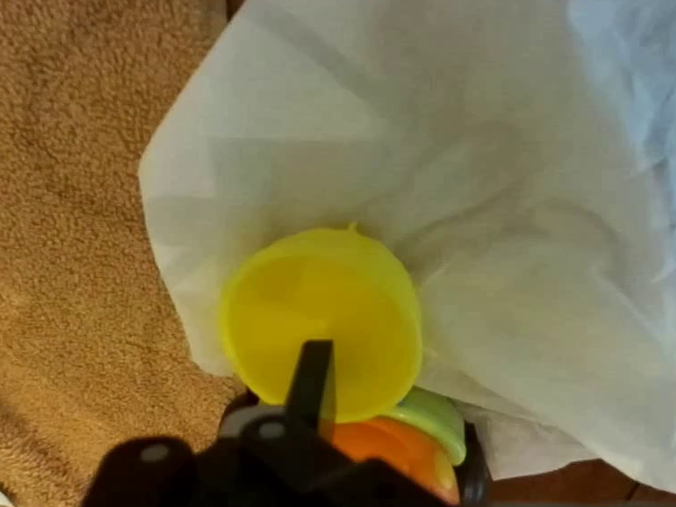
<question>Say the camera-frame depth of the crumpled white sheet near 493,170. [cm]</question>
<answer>about 18.3 cm</answer>
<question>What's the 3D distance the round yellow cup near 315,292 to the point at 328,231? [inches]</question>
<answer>about 0.7 in</answer>
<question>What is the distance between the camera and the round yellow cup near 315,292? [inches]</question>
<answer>about 7.2 in</answer>
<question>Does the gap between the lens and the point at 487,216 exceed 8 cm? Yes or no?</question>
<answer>yes</answer>
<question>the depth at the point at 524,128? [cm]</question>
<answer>about 17.3 cm</answer>
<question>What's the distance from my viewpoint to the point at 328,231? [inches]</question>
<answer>about 7.4 in</answer>
